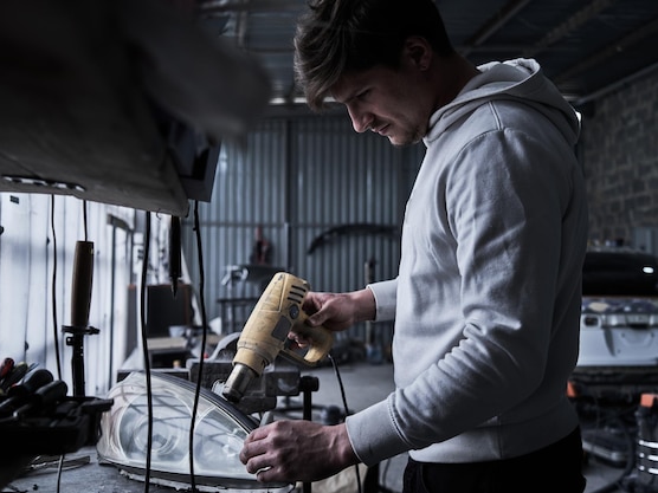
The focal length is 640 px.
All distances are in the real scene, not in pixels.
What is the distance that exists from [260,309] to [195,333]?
3.63 metres

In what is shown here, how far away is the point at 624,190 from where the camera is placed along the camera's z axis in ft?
27.3

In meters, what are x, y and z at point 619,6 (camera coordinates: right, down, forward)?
(2.77, -2.29, 6.17)

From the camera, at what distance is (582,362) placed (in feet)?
12.7

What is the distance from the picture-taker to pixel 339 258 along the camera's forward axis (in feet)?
32.9

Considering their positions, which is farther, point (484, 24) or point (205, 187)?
point (484, 24)

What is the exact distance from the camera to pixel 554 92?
43.9 inches

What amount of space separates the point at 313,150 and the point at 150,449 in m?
9.17

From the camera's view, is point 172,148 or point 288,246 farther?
point 288,246

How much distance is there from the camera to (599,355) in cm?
388

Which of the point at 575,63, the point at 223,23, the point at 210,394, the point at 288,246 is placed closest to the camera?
the point at 223,23

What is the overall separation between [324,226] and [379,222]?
2.87 ft

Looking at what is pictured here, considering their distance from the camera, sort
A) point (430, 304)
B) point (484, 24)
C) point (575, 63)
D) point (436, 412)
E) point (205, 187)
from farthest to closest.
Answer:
point (575, 63) → point (484, 24) → point (430, 304) → point (436, 412) → point (205, 187)

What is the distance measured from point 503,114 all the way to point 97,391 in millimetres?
3588

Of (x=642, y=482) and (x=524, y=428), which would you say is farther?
(x=642, y=482)

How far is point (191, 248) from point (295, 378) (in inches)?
336

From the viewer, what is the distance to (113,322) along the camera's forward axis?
459cm

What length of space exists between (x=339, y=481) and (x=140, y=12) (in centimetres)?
237

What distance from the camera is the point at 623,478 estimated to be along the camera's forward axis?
353cm

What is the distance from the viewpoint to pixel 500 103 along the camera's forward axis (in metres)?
1.06

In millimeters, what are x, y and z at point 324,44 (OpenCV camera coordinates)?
(-7, -335, 1060)

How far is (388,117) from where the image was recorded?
123 centimetres

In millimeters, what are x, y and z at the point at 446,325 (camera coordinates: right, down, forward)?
(200, 134, 1091)
